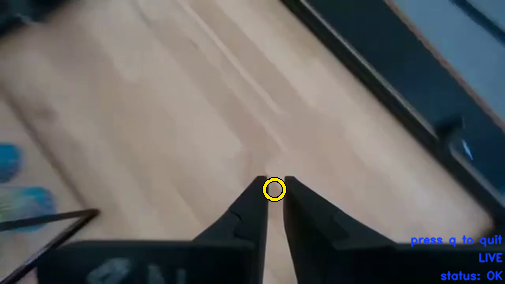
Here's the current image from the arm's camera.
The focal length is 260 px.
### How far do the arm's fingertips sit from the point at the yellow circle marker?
0.34 m

